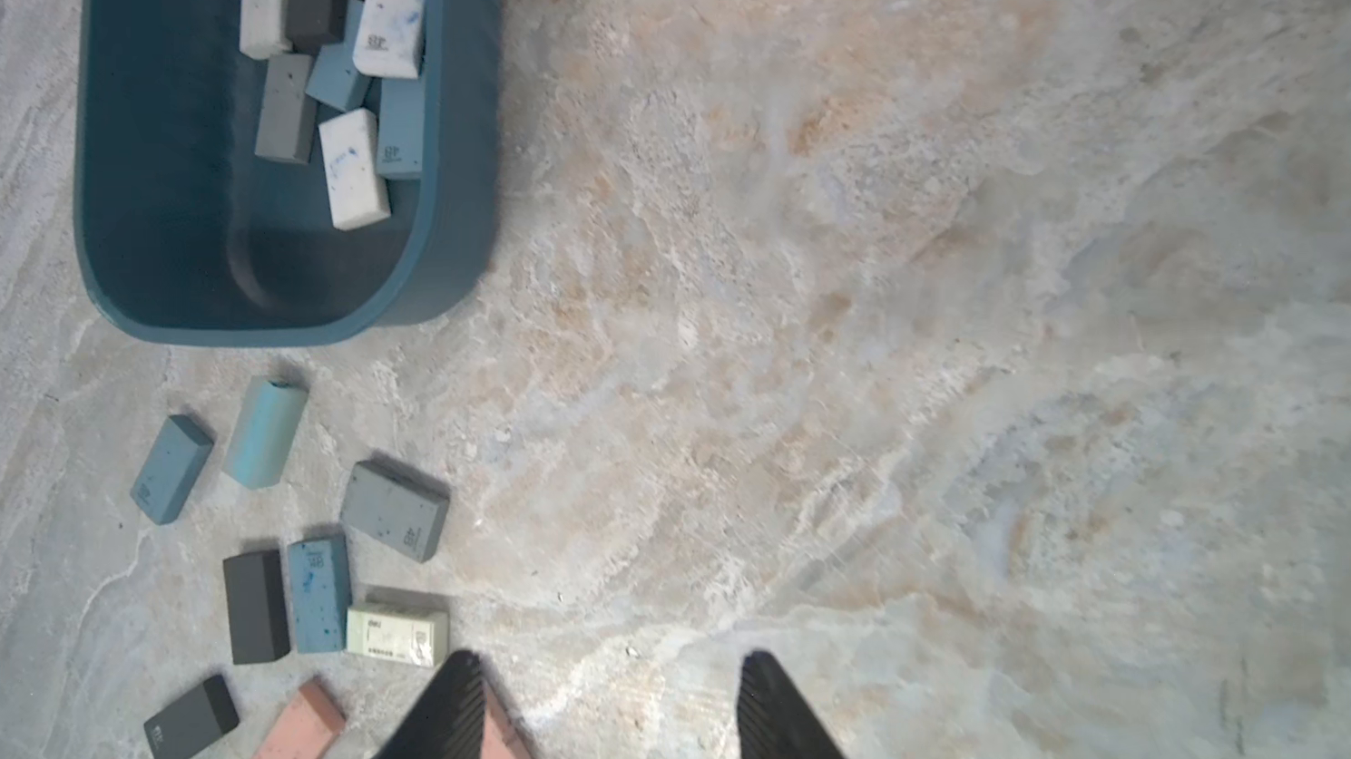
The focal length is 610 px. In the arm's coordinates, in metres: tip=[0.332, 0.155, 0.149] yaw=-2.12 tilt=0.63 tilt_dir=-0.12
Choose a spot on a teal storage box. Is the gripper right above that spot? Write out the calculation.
Teal storage box: at (215, 257)
Where the gripper would land: (725, 523)
Gap right in the image ≈ -0.229 m
Gap up in the image ≈ 0.102 m
Image right, in the arm's axes = (cos(yaw), sin(yaw)) = (cos(-2.12), sin(-2.12)) = (-0.522, -0.853)
Image up, in the arm's axes = (-sin(yaw), cos(yaw)) = (0.853, -0.522)
Move = gap right × image right + gap up × image up = -0.229 × (-0.522, -0.853) + 0.102 × (0.853, -0.522) = (0.207, 0.142) m
Goal = tip + move = (0.332, 0.155) + (0.207, 0.142) = (0.539, 0.297) m
Distance to move = √(0.207² + 0.142²) = 0.251 m
Lined up (within 0.02 m)? 0.251 ≥ 0.02, so no
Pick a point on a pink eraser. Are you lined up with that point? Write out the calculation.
Pink eraser: at (306, 729)
Where the gripper would land: (725, 523)
Gap right in the image ≈ -0.179 m
Gap up in the image ≈ -0.091 m
Image right, in the arm's axes = (cos(yaw), sin(yaw)) = (cos(-2.12), sin(-2.12)) = (-0.522, -0.853)
Image up, in the arm's axes = (-sin(yaw), cos(yaw)) = (0.853, -0.522)
Move = gap right × image right + gap up × image up = -0.179 × (-0.522, -0.853) + (-0.091) × (0.853, -0.522) = (0.016, 0.200) m
Goal = tip + move = (0.332, 0.155) + (0.016, 0.200) = (0.348, 0.355) m
Distance to move = √(0.016² + 0.200²) = 0.201 m
Lined up (within 0.02 m)? 0.201 ≥ 0.02, so no
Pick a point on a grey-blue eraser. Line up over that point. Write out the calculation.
Grey-blue eraser: at (179, 453)
Where the gripper would land: (725, 523)
Gap right in the image ≈ -0.256 m
Gap up in the image ≈ 0.017 m
Image right, in the arm's axes = (cos(yaw), sin(yaw)) = (cos(-2.12), sin(-2.12)) = (-0.522, -0.853)
Image up, in the arm's axes = (-sin(yaw), cos(yaw)) = (0.853, -0.522)
Move = gap right × image right + gap up × image up = -0.256 × (-0.522, -0.853) + 0.017 × (0.853, -0.522) = (0.148, 0.209) m
Goal = tip + move = (0.332, 0.155) + (0.148, 0.209) = (0.480, 0.364) m
Distance to move = √(0.148² + 0.209²) = 0.256 m
Lined up to begin with (within 0.02 m)? 0.256 ≥ 0.02, so no
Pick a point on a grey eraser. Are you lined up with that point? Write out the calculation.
Grey eraser: at (391, 510)
Where the gripper would land: (725, 523)
Gap right in the image ≈ -0.138 m
Gap up in the image ≈ -0.001 m
Image right, in the arm's axes = (cos(yaw), sin(yaw)) = (cos(-2.12), sin(-2.12)) = (-0.522, -0.853)
Image up, in the arm's axes = (-sin(yaw), cos(yaw)) = (0.853, -0.522)
Move = gap right × image right + gap up × image up = -0.138 × (-0.522, -0.853) + (-0.001) × (0.853, -0.522) = (0.071, 0.118) m
Goal = tip + move = (0.332, 0.155) + (0.071, 0.118) = (0.403, 0.273) m
Distance to move = √(0.071² + 0.118²) = 0.138 m
Lined up (within 0.02 m)? 0.138 ≥ 0.02, so no
